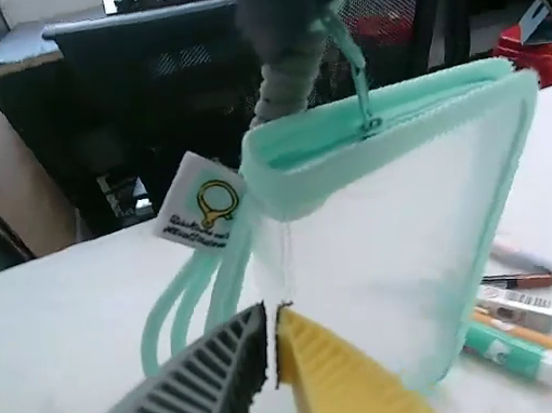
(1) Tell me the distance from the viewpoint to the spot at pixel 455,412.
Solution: about 0.278m
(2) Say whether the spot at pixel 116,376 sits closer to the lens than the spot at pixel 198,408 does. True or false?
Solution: false
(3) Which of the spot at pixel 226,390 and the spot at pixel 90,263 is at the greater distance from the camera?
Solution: the spot at pixel 90,263
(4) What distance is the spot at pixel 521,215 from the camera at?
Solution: about 0.388m
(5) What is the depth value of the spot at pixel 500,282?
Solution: about 0.342m
